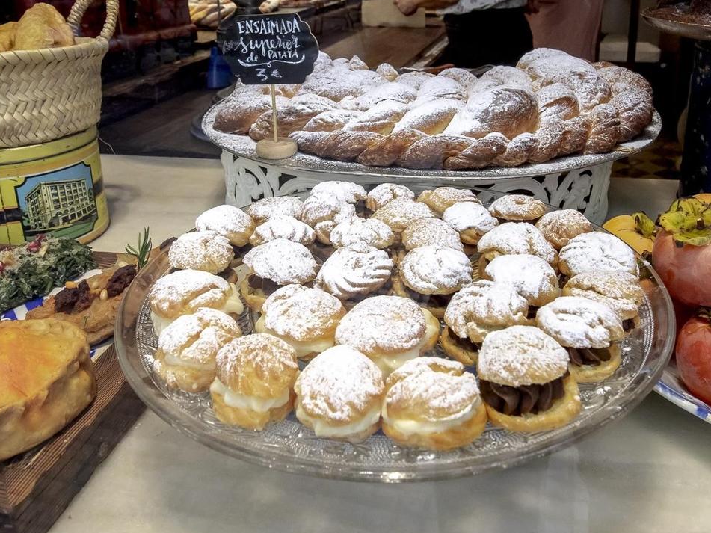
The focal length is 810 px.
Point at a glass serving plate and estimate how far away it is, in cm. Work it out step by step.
Pixel: (378, 445)
Edges: (149, 409), (656, 382)
Span in pixels = √((656 − 149)² + (409 − 382)²) = 508 px
Physical span ≈ 27.0 cm
Distance = focal length × physical span / span in pixels = 810 × 27.0 / 508 = 43.1 cm
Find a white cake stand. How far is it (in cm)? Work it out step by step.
Pixel: (487, 183)
Edges: (223, 170), (644, 147)
Span in pixels = √((644 − 223)² + (170 − 147)²) = 422 px
Physical span ≈ 37.7 cm
Distance = focal length × physical span / span in pixels = 810 × 37.7 / 422 = 72.4 cm
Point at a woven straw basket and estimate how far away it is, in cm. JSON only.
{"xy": [9, 78], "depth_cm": 71.3}
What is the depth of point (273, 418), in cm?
44.8
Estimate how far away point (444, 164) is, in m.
0.714
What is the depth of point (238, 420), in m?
0.442
